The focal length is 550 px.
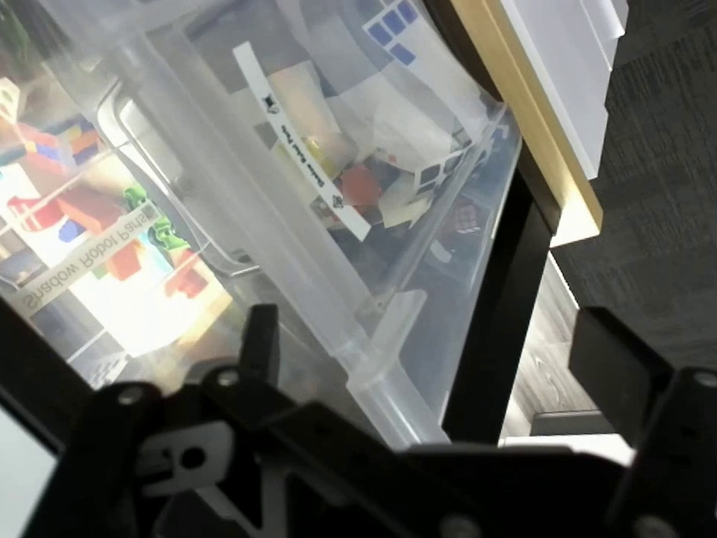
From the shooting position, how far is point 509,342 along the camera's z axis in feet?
1.16

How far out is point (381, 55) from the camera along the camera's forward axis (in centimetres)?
35.0

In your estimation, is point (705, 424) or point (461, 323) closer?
point (705, 424)

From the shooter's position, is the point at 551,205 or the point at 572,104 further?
the point at 572,104

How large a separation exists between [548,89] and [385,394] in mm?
377

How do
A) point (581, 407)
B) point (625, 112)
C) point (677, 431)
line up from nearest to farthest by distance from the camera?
point (677, 431)
point (625, 112)
point (581, 407)

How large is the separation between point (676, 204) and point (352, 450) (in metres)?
1.48

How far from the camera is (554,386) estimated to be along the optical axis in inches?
73.22

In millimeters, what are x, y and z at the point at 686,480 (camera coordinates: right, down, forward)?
(48, 31, 84)

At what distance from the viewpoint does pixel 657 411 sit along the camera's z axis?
10.3 centimetres

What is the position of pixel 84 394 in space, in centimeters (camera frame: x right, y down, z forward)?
(-7.2, 3.3, 14.0)

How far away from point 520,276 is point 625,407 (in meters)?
0.25

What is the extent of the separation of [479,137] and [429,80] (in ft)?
0.16

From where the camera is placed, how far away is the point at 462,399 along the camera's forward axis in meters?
0.30

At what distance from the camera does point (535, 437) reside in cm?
193.3

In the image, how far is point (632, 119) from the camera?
4.178 feet

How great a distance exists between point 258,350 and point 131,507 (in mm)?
50

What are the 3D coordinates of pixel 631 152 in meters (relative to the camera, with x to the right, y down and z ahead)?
(0.631, -0.271, 1.315)

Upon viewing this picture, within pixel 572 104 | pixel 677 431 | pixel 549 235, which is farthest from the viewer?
pixel 572 104

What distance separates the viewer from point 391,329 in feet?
0.65

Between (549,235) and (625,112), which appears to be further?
(625,112)

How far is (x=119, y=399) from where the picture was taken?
0.332ft

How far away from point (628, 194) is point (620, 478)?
4.721 feet
